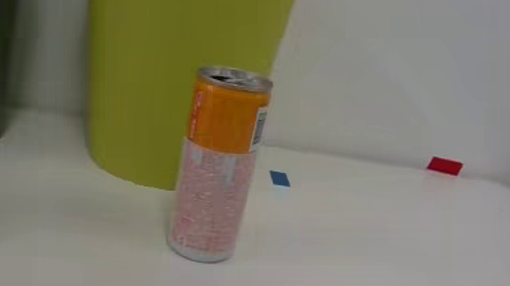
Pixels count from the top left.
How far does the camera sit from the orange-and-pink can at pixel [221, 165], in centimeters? roughly 36 cm
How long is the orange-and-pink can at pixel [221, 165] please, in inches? roughly 6 in
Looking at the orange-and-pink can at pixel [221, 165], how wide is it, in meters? roughly 0.05 m
